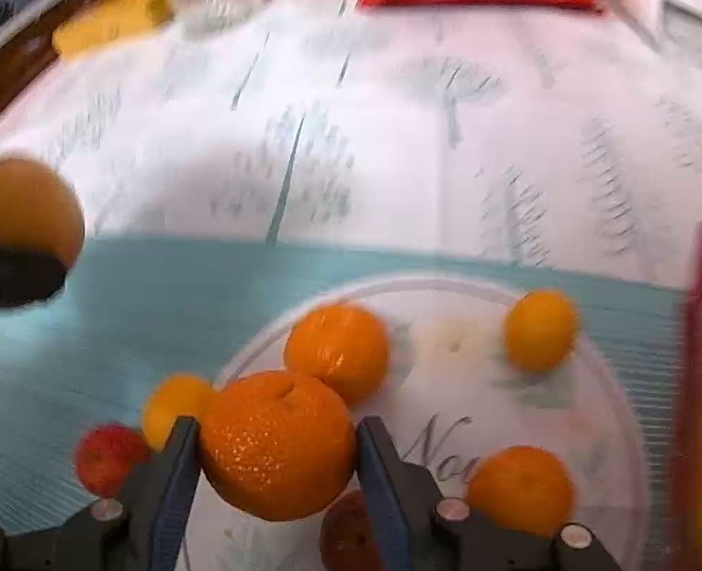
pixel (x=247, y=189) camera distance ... 24.5 centimeters
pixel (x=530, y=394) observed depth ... 16.5 centimeters
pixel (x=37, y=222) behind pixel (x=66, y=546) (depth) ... 6.3 centimeters
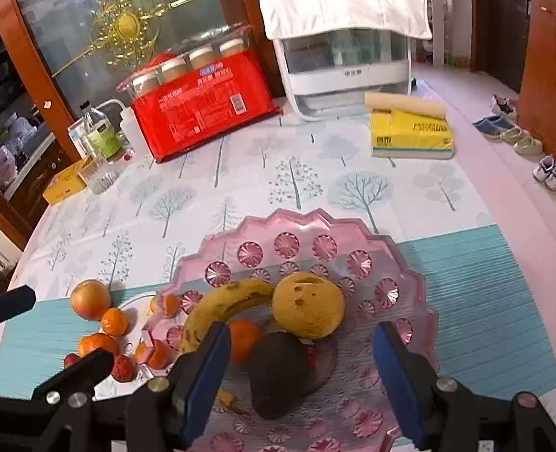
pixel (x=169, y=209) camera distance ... 49.7 centimeters
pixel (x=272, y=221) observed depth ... 32.3 centimeters
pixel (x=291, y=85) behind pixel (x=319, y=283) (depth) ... 24.3 centimeters
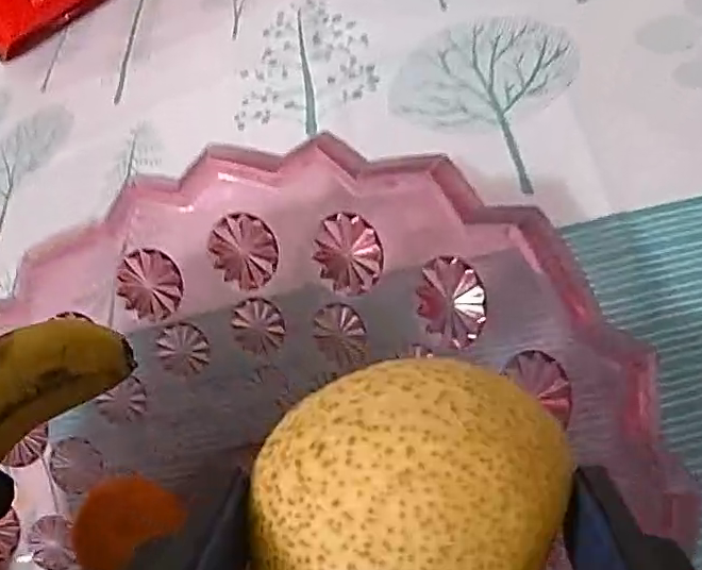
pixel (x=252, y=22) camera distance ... 40.1 centimeters
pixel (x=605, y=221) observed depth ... 24.7 centimeters
